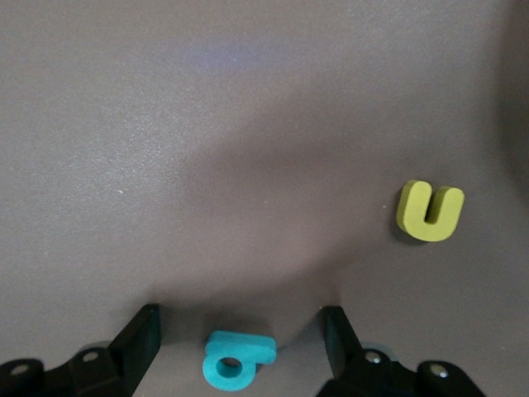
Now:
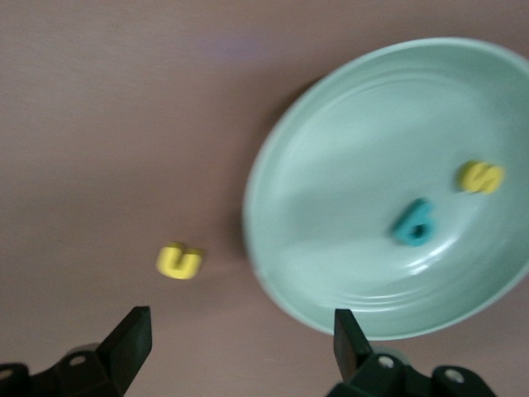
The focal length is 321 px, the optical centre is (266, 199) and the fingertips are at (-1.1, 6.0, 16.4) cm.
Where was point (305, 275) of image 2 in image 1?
out of view
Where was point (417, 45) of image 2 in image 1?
out of view
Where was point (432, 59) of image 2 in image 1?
out of view
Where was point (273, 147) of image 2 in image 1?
out of view
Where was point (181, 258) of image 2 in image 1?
[433, 201]
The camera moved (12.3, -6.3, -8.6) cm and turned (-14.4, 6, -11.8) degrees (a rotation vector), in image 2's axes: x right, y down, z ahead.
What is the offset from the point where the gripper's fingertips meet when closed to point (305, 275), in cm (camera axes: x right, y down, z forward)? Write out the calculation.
Same point in image 1: out of view, so can't triangulate
Depth by eye ≈ 22.8 cm
Right of the camera = (x - centre x) * depth / focal length = (305 - 266) * 22.8 / 321 = 2.8 cm
Down from the camera = (y - centre y) * depth / focal length = (275 - 199) * 22.8 / 321 = 5.4 cm
Offset = (right, down, depth) - fingertips = (2.8, 5.4, 22.8) - (-1.1, 6.0, 16.4) = (3.9, -0.6, 6.4) cm
Would closing now pinch that exact spot? no
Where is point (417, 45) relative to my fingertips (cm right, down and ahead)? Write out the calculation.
Same point in image 1: out of view, so can't triangulate
Depth by eye ≈ 15.8 cm
Right of the camera = (x - centre x) * depth / focal length = (417 - 266) * 15.8 / 321 = 7.4 cm
Down from the camera = (y - centre y) * depth / focal length = (45 - 199) * 15.8 / 321 = -7.6 cm
Offset = (right, down, depth) - fingertips = (7.4, -7.6, 15.8) - (-1.1, 6.0, 16.4) = (8.5, -13.6, -0.6) cm
Would closing now pinch that exact spot? no
